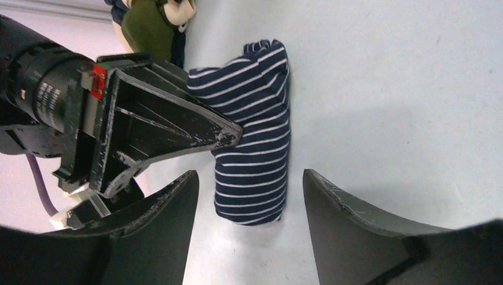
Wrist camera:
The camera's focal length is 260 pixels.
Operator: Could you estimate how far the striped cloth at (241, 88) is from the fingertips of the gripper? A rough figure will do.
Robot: Approx. 2 in
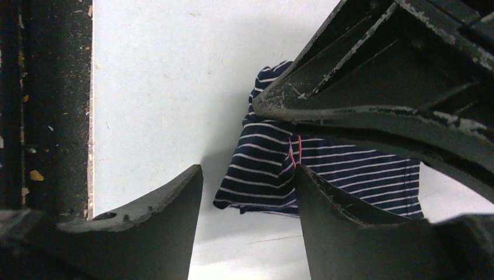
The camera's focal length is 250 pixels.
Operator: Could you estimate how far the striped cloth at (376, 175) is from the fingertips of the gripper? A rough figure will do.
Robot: Approx. 5 in
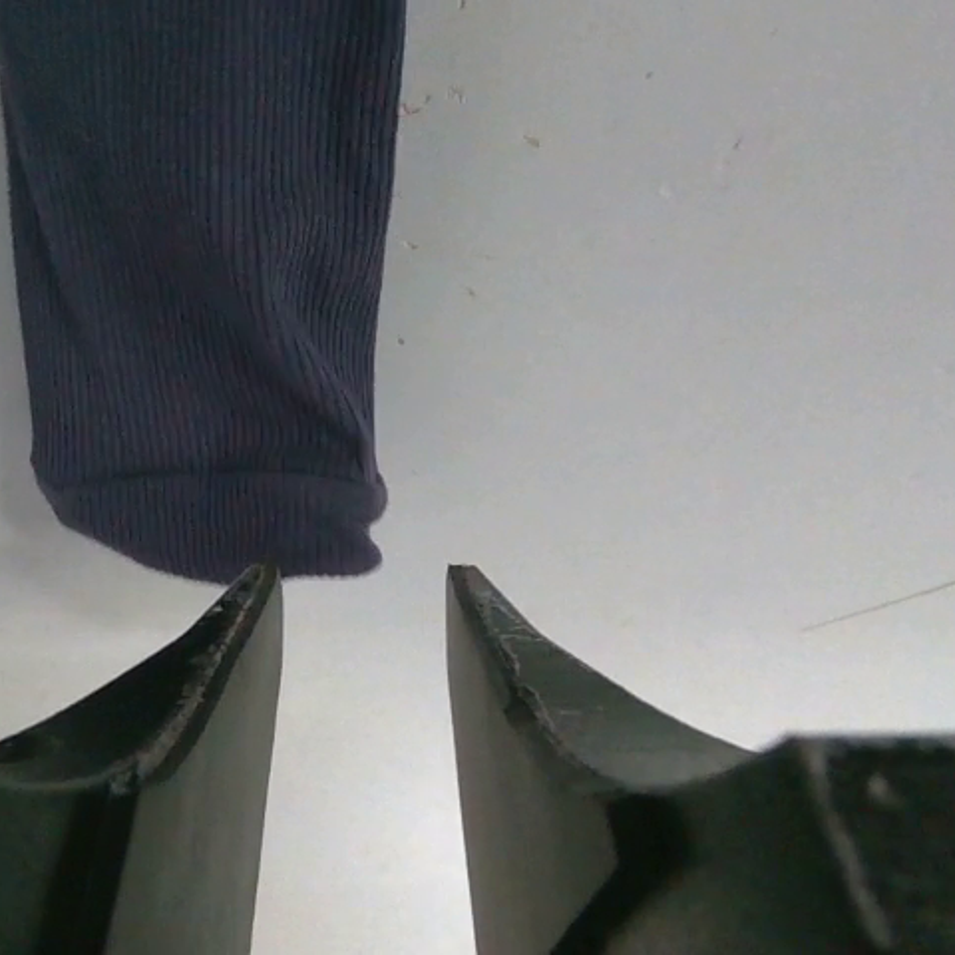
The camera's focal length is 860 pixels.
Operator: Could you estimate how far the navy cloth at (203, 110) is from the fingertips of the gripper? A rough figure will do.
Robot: Approx. 4 in
